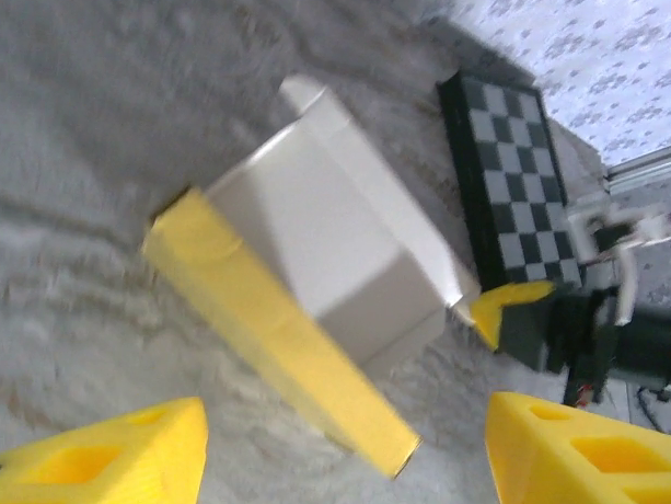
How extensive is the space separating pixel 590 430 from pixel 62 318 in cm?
31.0

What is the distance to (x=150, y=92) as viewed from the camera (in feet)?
1.147

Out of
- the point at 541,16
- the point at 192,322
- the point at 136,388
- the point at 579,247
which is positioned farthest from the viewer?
the point at 541,16

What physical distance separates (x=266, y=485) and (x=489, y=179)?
39.4cm

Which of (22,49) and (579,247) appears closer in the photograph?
(579,247)

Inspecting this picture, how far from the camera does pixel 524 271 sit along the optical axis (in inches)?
19.58

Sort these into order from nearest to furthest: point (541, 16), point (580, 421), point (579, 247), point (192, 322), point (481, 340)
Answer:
point (580, 421) → point (579, 247) → point (192, 322) → point (481, 340) → point (541, 16)

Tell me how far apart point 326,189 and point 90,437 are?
26.8 cm

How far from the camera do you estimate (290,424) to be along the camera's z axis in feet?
1.152

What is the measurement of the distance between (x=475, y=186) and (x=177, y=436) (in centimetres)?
48.7

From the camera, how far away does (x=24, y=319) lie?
0.273 metres

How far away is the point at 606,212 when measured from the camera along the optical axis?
0.260m

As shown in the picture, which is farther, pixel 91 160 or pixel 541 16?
pixel 541 16

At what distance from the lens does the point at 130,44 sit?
34.9cm

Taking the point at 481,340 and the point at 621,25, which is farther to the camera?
the point at 621,25

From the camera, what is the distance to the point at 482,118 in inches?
20.45

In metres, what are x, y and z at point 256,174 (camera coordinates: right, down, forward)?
(-0.058, -0.057, 0.318)

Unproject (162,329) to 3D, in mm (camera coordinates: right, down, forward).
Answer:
(-127, 57, 315)

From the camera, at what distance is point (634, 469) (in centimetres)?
6.8

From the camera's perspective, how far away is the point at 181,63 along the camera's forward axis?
0.369m

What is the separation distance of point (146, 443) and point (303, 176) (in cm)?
26.8

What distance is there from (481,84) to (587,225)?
0.328m

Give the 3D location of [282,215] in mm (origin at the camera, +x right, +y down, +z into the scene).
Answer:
(-40, -28, 329)
